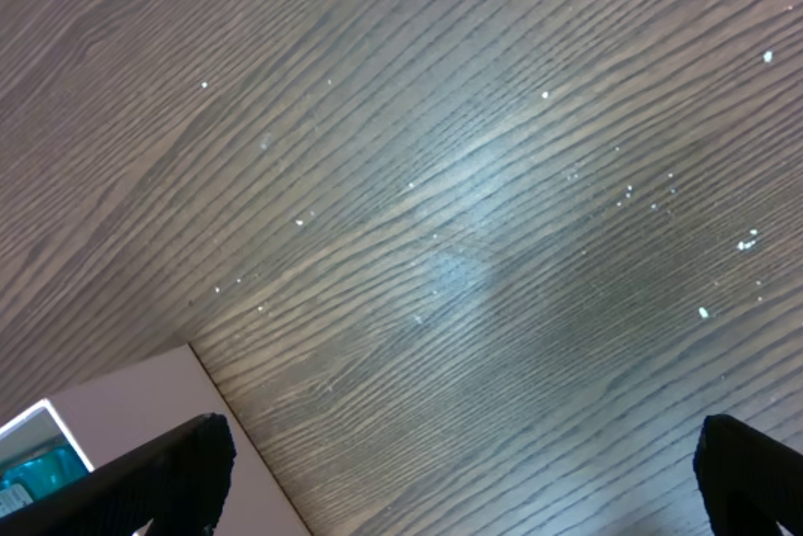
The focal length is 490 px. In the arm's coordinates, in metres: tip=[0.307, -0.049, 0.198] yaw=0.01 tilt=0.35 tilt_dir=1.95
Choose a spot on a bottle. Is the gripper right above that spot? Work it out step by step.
Bottle: at (42, 475)
Going straight down, the gripper lands at: (502, 284)
Error right in the image ≈ -0.308 m
Error up in the image ≈ -0.136 m
Image right, in the arm's axes = (cos(yaw), sin(yaw)) = (cos(0.01), sin(0.01)) = (1.000, 0.010)
Image up, in the arm's axes = (-sin(yaw), cos(yaw)) = (-0.010, 1.000)
Move = error right * image right + error up * image up = -0.308 * (1.000, 0.010) + (-0.136) * (-0.010, 1.000) = (-0.307, -0.139) m
Target = tip + move = (0.307, -0.049) + (-0.307, -0.139) = (0.000, -0.188) m
Distance to move = sqrt((-0.307)^2 + (-0.139)^2) = 0.337 m
Lined up (within 0.02 m)? 0.337 >= 0.02, so no
